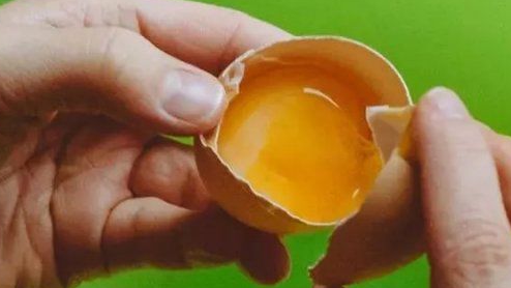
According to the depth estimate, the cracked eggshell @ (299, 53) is 413 mm from the camera.
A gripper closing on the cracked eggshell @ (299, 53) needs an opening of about 46 mm.
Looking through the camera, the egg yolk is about 418 mm away.
